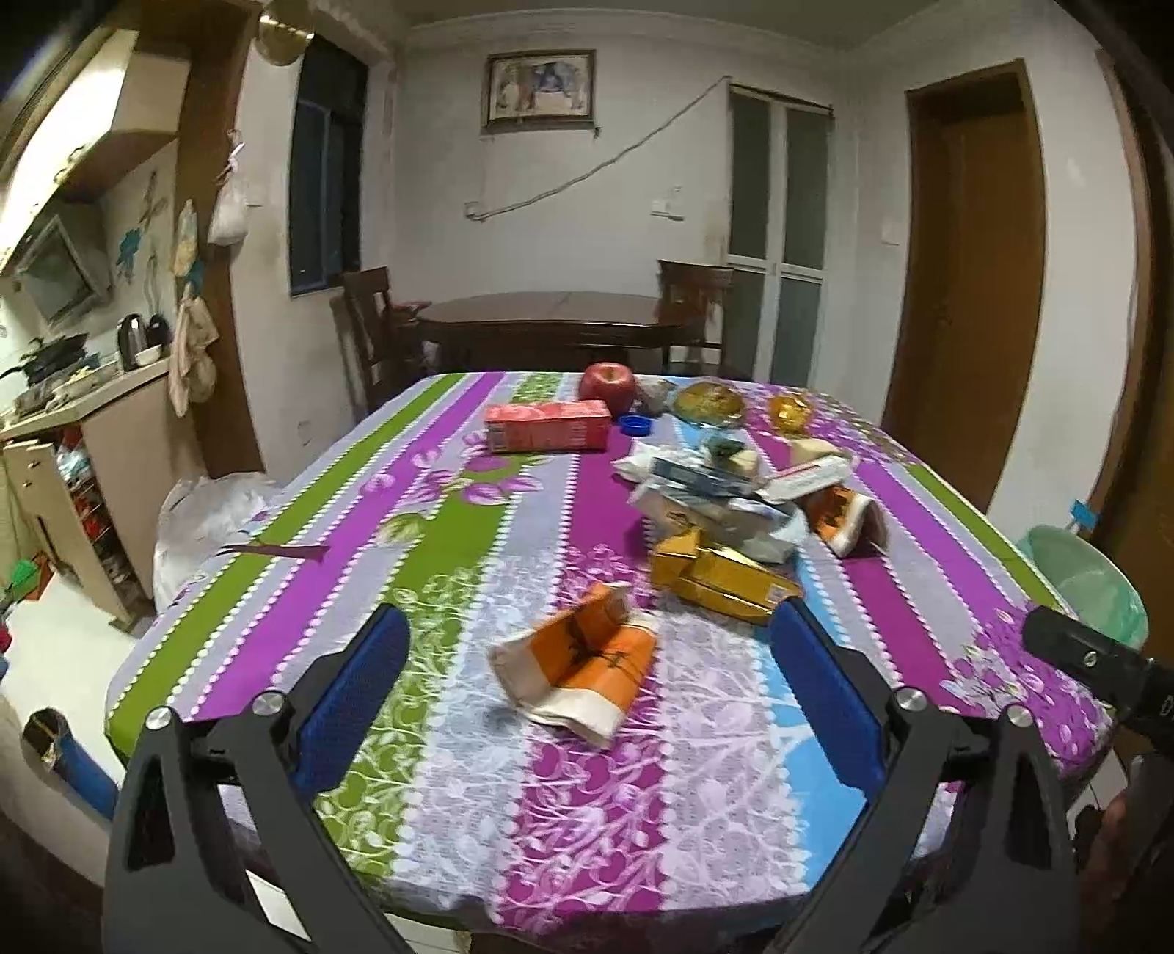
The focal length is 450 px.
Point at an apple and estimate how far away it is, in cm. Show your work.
Pixel: (607, 384)
Opposite edges: (584, 372), (635, 401)
Size in pixels = √((635 − 584)² + (401 − 372)²) = 59 px
Real size ≈ 7.4 cm
Depth = focal length × real size / size in pixels = 450 × 7.4 / 59 = 56.4 cm
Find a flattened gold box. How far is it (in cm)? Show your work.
Pixel: (723, 580)
Opposite edges: (707, 608), (738, 552)
Size in pixels = √((738 − 707)² + (608 − 552)²) = 64 px
Real size ≈ 4.0 cm
Depth = focal length × real size / size in pixels = 450 × 4.0 / 64 = 28.1 cm
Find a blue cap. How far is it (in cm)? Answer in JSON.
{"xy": [635, 424], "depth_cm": 55.7}
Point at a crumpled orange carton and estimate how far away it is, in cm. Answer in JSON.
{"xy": [580, 665], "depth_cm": 22.7}
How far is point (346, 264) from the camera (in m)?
1.921
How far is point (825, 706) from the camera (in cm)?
7.7
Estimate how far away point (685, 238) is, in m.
2.164
